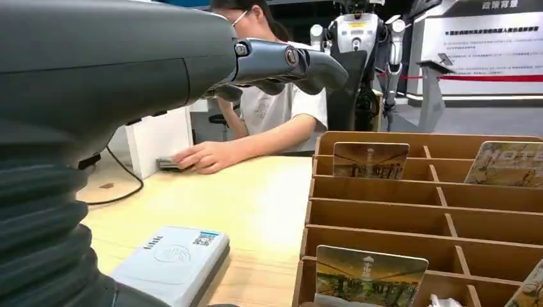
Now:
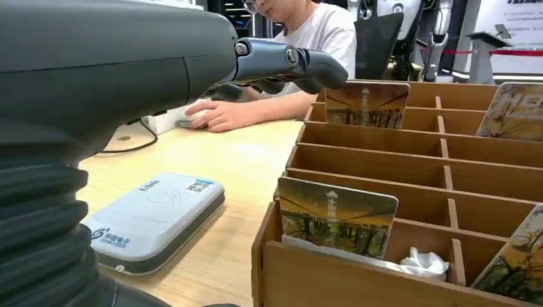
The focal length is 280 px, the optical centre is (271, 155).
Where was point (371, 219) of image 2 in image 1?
[402, 277]
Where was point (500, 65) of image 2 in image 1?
[446, 88]
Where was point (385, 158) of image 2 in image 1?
[393, 209]
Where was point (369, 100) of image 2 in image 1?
[373, 156]
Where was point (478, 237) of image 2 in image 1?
[488, 282]
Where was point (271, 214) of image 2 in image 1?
[302, 275]
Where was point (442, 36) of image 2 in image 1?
[397, 65]
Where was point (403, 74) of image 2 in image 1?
[366, 100]
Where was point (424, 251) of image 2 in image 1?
[444, 297]
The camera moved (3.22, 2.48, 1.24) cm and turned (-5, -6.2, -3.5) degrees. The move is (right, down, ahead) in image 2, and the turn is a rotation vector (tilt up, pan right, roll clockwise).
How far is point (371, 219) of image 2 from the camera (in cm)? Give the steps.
Match in image 1: (402, 277)
Lens distortion: small
Corrected for the turn = (402, 277) rotated by (5, 6.2, 3.5) degrees = (428, 264)
Parallax in x = 428 - 371 = 57 px
Pixels from centre = 428 - 271 = 157 px
Depth = (focal length * move right - pixels from centre * move ahead) / parallax = (280 * 3.22 - 157 * 1.24) / 57 = (901.6 - 194.68) / 57 = 706.92 / 57 = 12.4 cm
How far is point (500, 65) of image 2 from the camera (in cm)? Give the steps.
Match in image 1: (446, 88)
Lens distortion: small
Corrected for the turn = (446, 88) rotated by (5, 6.2, 3.5) degrees = (502, 68)
Parallax in y = 68 - 65 = 3 px, too small to triangulate
Depth ~ 267.4 cm
